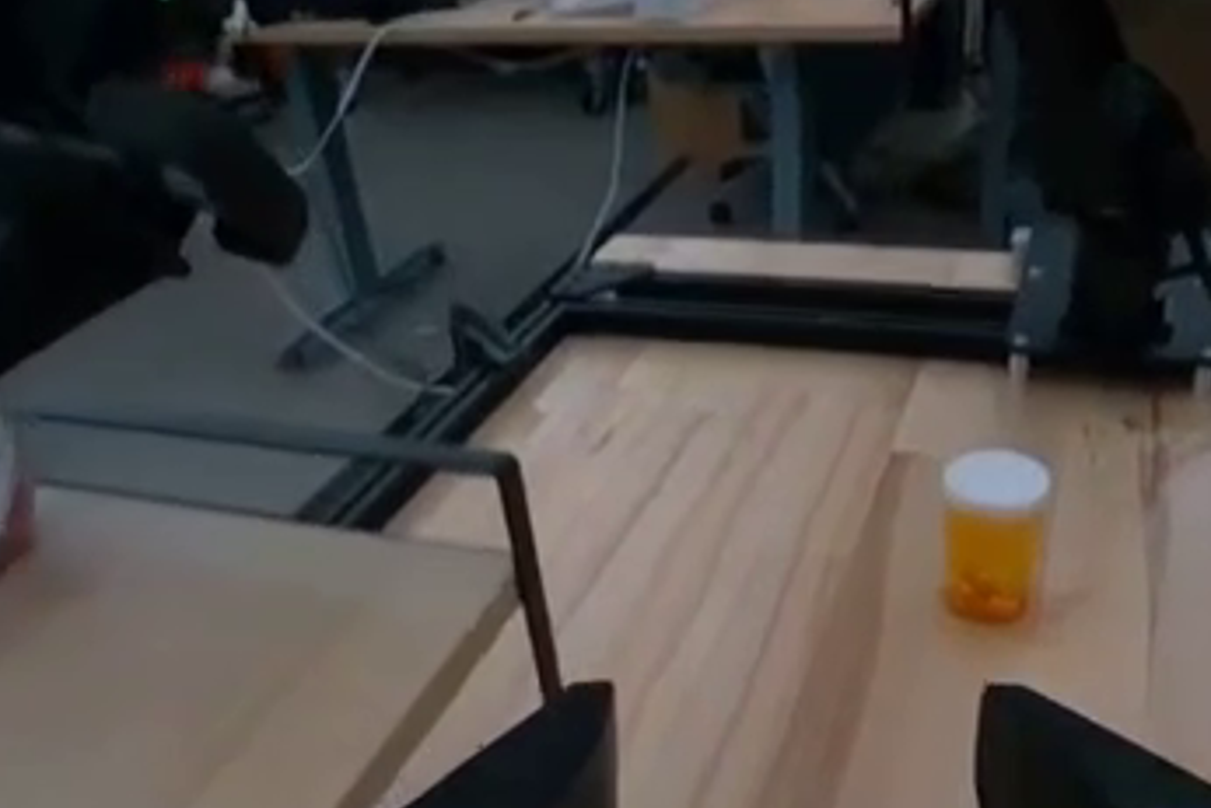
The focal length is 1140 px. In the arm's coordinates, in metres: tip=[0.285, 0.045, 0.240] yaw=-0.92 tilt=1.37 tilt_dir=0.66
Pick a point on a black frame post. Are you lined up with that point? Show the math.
Black frame post: pixel (523, 575)
Where the gripper would land if lowered vertically: below the picture
Offset right in the picture ≈ -0.070 m
Offset up in the picture ≈ 0.183 m
Picture right, in the arm's axes = (cos(yaw), sin(yaw)) = (cos(-0.92), sin(-0.92)) = (0.606, -0.796)
Picture up, in the arm's axes = (-sin(yaw), cos(yaw)) = (0.796, 0.606)
Move = offset right × picture right + offset up × picture up = -0.070 × (0.606, -0.796) + 0.183 × (0.796, 0.606) = (0.103, 0.167) m
Target = tip + move = (0.285, 0.045) + (0.103, 0.167) = (0.388, 0.212) m
Length of the move = √(0.103² + 0.167²) = 0.196 m
Lined up (within 0.02 m)? 0.196 ≥ 0.02, so no
